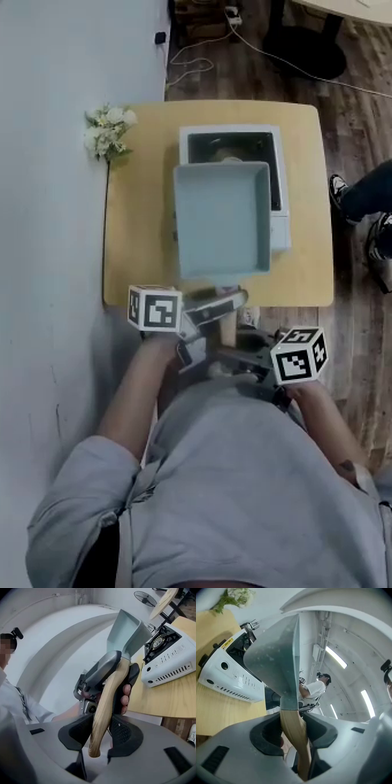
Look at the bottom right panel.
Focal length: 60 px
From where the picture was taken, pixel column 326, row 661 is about 3.2 m away.
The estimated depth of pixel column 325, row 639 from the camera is 2.1 m.
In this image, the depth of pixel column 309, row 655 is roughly 3.5 m.
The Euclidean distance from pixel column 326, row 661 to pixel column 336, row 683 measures 1.5 m.
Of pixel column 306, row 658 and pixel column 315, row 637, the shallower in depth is pixel column 315, row 637.
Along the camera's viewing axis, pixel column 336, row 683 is 3.1 m out.
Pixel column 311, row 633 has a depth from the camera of 2.2 m.
